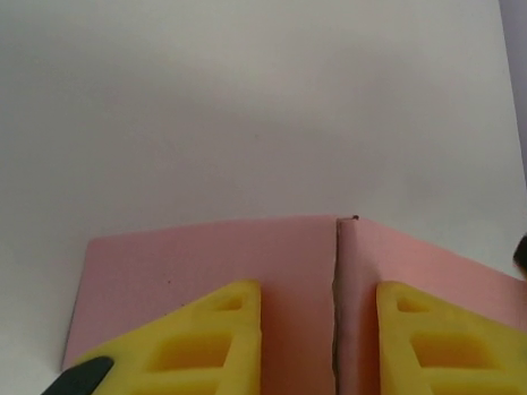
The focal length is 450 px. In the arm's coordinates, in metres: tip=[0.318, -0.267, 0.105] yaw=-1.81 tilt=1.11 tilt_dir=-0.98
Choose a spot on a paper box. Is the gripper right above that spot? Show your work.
Paper box: pixel (288, 265)
Going straight down, the gripper lands at: (106, 288)
Offset right in the picture ≈ -0.014 m, after correcting for the viewing angle (in raw pixels, the point is right of the landing spot)
Offset up in the picture ≈ 0.008 m
Picture right, in the arm's axes = (cos(yaw), sin(yaw)) = (cos(-1.81), sin(-1.81)) = (-0.237, -0.972)
Picture up, in the arm's axes = (-sin(yaw), cos(yaw)) = (0.972, -0.237)
Move = offset right × picture right + offset up × picture up = -0.014 × (-0.237, -0.972) + 0.008 × (0.972, -0.237) = (0.011, 0.012) m
Goal = tip + move = (0.318, -0.267) + (0.011, 0.012) = (0.329, -0.255) m
Distance to move = √(0.011² + 0.012²) = 0.016 m
Lined up (within 0.02 m)? 0.016 < 0.02, so yes
